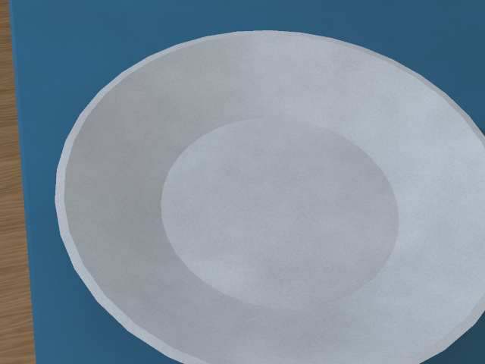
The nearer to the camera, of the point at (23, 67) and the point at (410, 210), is the point at (410, 210).
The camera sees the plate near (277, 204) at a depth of 241mm.
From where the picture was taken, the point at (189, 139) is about 259mm away.
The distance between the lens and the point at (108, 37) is 306mm.
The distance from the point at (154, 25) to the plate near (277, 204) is 127mm.
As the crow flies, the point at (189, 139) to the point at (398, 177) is 87mm.
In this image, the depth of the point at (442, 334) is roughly 189mm.
